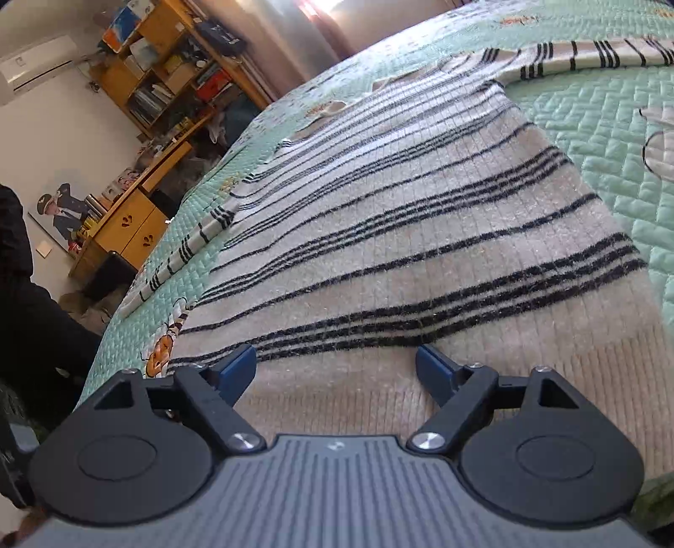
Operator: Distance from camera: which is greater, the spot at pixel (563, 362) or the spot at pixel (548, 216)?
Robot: The spot at pixel (548, 216)
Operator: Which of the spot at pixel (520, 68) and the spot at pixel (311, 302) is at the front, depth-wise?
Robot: The spot at pixel (311, 302)
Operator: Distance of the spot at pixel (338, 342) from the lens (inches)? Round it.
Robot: ~7 in
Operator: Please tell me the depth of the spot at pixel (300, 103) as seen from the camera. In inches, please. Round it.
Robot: ~41 in
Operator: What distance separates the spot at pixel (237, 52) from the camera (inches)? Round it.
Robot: ~71 in
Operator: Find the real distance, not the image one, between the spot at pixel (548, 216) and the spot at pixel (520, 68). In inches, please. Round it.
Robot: ~11 in
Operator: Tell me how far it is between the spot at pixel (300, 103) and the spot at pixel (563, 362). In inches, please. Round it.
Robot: ~46 in
